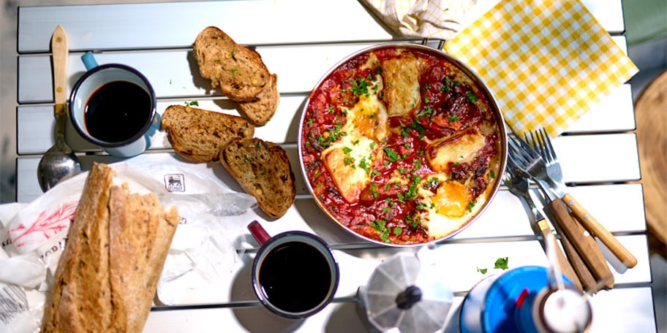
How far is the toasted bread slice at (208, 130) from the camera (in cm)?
84.4
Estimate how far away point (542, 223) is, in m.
0.858
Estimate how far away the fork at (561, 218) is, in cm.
84.6
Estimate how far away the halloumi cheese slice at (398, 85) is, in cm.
82.5
